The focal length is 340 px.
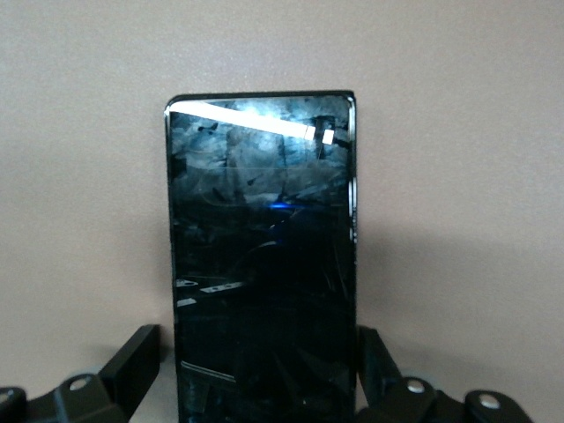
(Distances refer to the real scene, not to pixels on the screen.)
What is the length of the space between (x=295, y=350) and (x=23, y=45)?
158mm

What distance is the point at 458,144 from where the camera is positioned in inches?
5.33

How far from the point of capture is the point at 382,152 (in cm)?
13.6

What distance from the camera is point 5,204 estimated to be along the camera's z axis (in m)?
0.138

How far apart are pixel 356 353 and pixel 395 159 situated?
78 millimetres

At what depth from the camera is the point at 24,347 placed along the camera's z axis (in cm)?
14.4

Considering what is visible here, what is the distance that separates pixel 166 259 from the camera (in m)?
0.140

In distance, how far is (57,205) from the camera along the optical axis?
5.42 inches

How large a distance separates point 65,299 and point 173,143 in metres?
0.082

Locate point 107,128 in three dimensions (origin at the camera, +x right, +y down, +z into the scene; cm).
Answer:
(-7.0, -3.4, 13.4)

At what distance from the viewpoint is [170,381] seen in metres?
0.145

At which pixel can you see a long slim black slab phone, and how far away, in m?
[264,246], 0.125 m

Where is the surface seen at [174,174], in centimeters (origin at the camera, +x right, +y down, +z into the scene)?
(-4.0, -1.4, 12.5)

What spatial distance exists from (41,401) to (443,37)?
18.8 cm

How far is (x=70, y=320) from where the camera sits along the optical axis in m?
0.143
